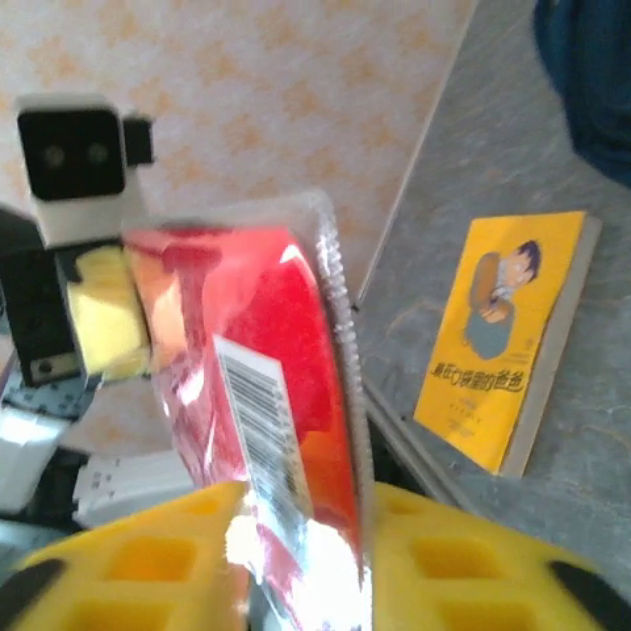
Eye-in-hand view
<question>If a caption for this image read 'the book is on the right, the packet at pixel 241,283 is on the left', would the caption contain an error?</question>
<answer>no</answer>
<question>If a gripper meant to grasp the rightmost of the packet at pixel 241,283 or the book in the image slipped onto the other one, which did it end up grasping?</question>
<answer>the packet</answer>
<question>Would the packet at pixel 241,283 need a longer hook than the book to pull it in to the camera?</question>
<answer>no</answer>
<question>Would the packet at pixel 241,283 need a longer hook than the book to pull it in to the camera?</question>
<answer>no</answer>
